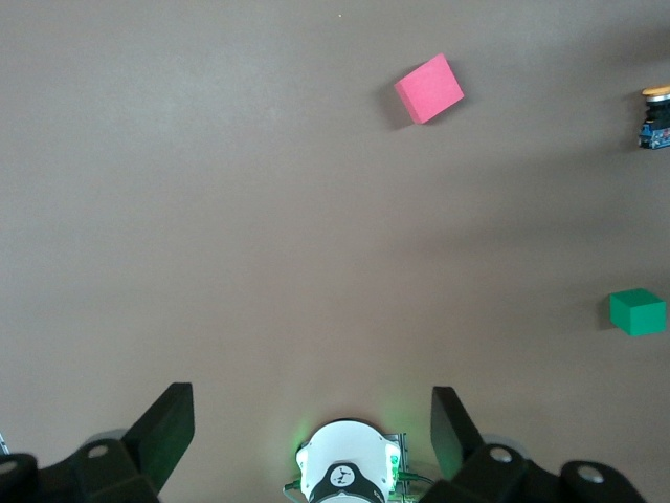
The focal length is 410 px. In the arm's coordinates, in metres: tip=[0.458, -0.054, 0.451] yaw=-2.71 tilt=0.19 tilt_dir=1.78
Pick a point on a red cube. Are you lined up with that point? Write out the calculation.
Red cube: at (429, 89)
Where the gripper would land: (344, 213)
Error right in the image ≈ 0.109 m
Error up in the image ≈ 0.163 m
Image right, in the arm's axes = (cos(yaw), sin(yaw)) = (cos(-2.71), sin(-2.71)) = (-0.908, -0.418)
Image up, in the arm's axes = (-sin(yaw), cos(yaw)) = (0.418, -0.908)
Move = error right × image right + error up × image up = 0.109 × (-0.908, -0.418) + 0.163 × (0.418, -0.908) = (-0.031, -0.194) m
New position = tip + move = (0.458, -0.054) + (-0.031, -0.194) = (0.427, -0.248) m
Length of the move = √((-0.031)² + (-0.194)²) = 0.196 m
Lined up (within 0.02 m)? 0.196 ≥ 0.02, so no
